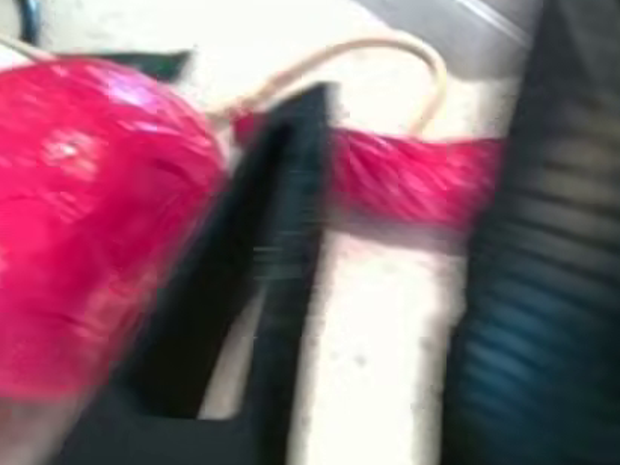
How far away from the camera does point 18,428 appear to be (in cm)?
26.1

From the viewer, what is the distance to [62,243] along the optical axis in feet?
0.69

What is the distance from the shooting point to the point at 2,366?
22.0 cm

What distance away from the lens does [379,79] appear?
0.33m

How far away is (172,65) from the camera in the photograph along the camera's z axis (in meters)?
0.36

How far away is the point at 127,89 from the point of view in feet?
0.76

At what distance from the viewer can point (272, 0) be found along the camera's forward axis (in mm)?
381

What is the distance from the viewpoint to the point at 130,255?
8.58 inches
